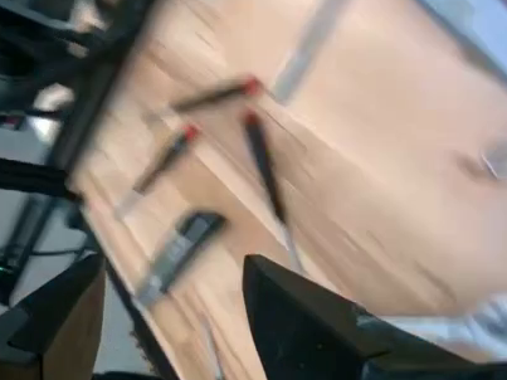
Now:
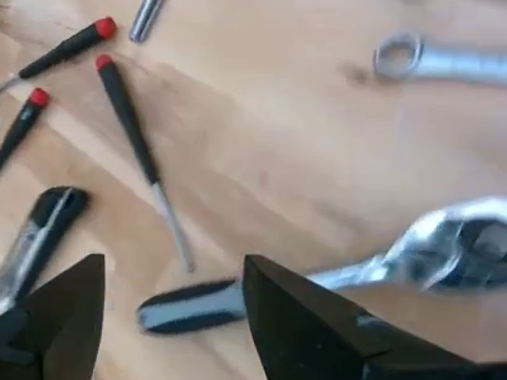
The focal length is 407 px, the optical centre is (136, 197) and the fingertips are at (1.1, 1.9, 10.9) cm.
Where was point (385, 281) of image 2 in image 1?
[467, 338]
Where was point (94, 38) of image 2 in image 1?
[238, 88]
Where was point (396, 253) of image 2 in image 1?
[475, 320]
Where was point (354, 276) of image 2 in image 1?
[437, 330]
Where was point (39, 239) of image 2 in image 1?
[182, 246]
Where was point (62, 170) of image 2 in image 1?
[204, 194]
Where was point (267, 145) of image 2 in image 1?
[379, 208]
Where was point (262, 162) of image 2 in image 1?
[372, 221]
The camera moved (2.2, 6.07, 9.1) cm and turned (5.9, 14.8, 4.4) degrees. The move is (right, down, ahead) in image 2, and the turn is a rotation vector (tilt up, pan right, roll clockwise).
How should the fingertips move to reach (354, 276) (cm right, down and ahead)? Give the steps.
Match in image 1: (437, 330)
Lens distortion: small
With the camera's turn undone = (437, 330) rotated by (-5.9, -14.8, -4.4) degrees = (314, 338)
Disparity in y = 338 - 276 = 62 px
Pixels from centre = 338 - 197 = 141 px
Depth = (focal length × move down - pixels from centre × move ahead) / disparity = (407 × 6.07 - 141 × 9.1) / 62 = (2470.49 - 1283.1) / 62 = 1187.39 / 62 = 19.2 cm
Right of the camera = (x - centre x) × depth / focal length = (354 - 136) × 19.2 / 407 = 10.3 cm
Down from the camera = (y - centre y) × depth / focal length = (276 - 197) × 19.2 / 407 = 3.7 cm
Offset = (right, down, depth) - fingertips = (10.3, 3.7, 19.2) - (1.1, 1.9, 10.9) = (9.2, 1.8, 8.3) cm
Between the fingers? no
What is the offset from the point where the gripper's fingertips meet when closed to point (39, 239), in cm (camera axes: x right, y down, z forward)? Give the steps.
Match in image 1: (182, 246)
Lens distortion: small
With the camera's turn undone = (182, 246) rotated by (-5.9, -14.8, -4.4) degrees = (82, 290)
Disparity in y = 290 - 239 = 51 px
Pixels from centre = 290 - 197 = 93 px
Depth = (focal length × move down - pixels from centre × move ahead) / disparity = (407 × 6.07 - 93 × 9.1) / 51 = (2470.49 - 846.3) / 51 = 1624.19 / 51 = 31.8 cm
Right of the camera = (x - centre x) × depth / focal length = (39 - 136) × 31.8 / 407 = -7.6 cm
Down from the camera = (y - centre y) × depth / focal length = (239 - 197) × 31.8 / 407 = 3.3 cm
Offset = (right, down, depth) - fingertips = (-7.6, 3.3, 31.8) - (1.1, 1.9, 10.9) = (-8.7, 1.4, 20.9) cm
Between the fingers? no
